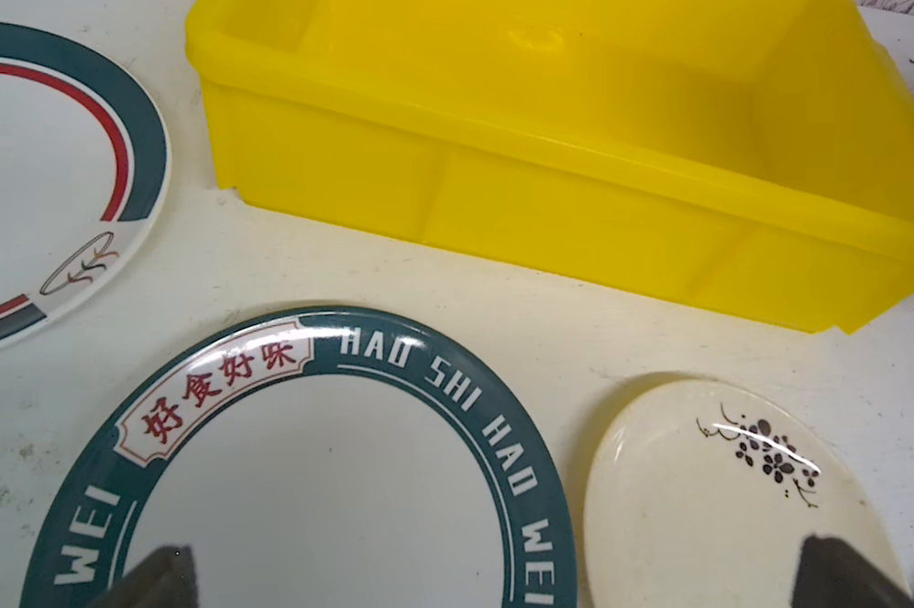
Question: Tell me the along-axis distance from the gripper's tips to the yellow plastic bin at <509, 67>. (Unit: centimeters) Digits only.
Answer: 36.4

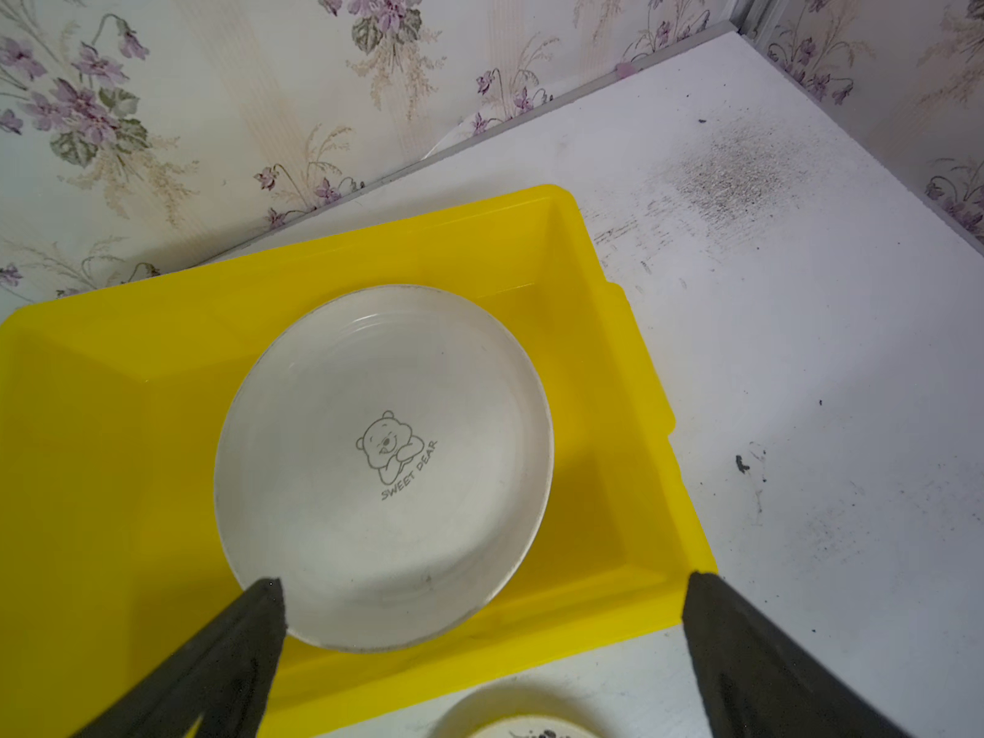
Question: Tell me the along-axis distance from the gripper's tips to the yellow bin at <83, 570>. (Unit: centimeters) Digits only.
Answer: 12.2

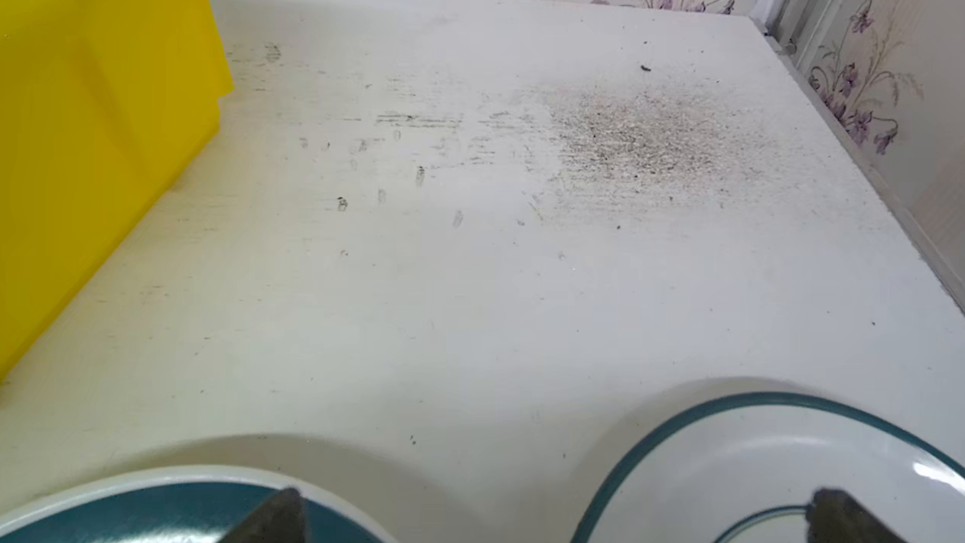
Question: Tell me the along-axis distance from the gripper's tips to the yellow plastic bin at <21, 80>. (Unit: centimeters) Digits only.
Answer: 9.0

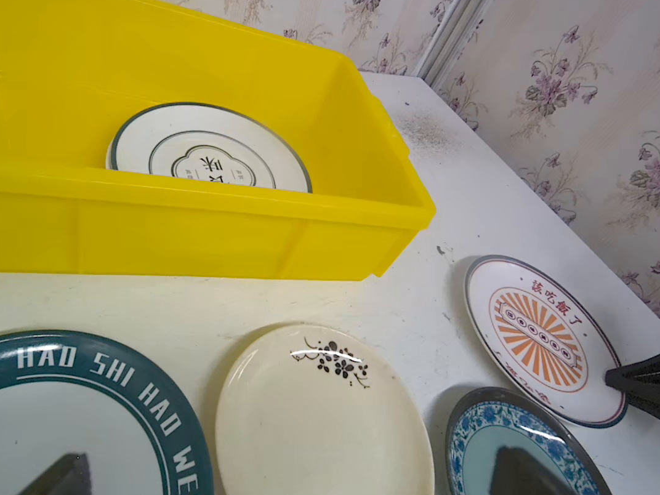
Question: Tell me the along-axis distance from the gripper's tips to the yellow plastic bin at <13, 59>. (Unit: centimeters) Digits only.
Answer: 35.4

